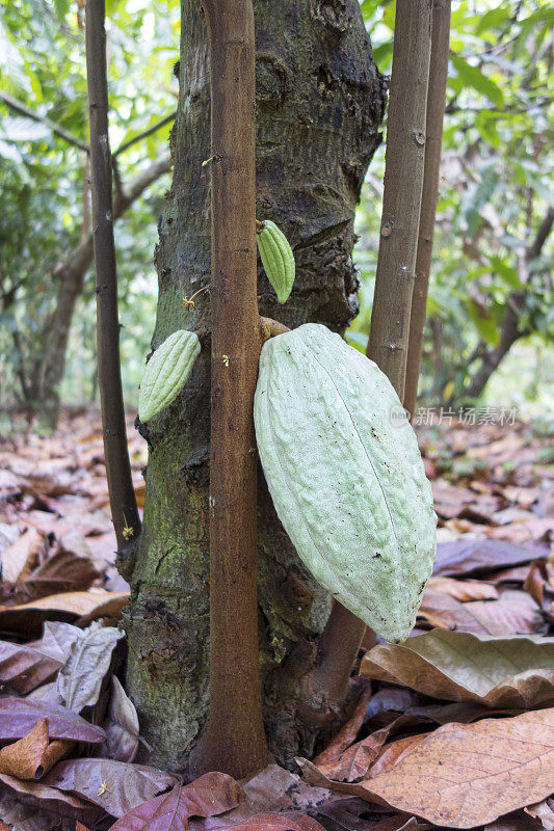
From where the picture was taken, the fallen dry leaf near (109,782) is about 50.1 cm away.
